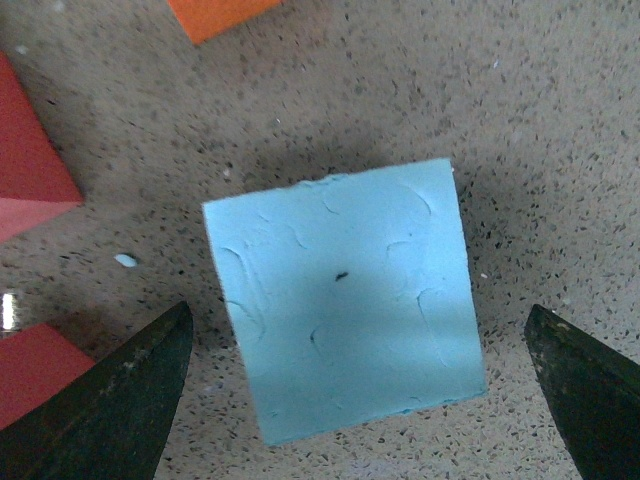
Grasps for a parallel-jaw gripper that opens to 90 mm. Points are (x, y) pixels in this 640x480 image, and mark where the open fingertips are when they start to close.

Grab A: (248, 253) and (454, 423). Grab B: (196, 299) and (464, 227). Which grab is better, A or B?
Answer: B

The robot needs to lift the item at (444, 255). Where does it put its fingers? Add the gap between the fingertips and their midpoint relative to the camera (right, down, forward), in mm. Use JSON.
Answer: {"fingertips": [[199, 325], [473, 246]], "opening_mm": 87, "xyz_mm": [6, 12, 122]}

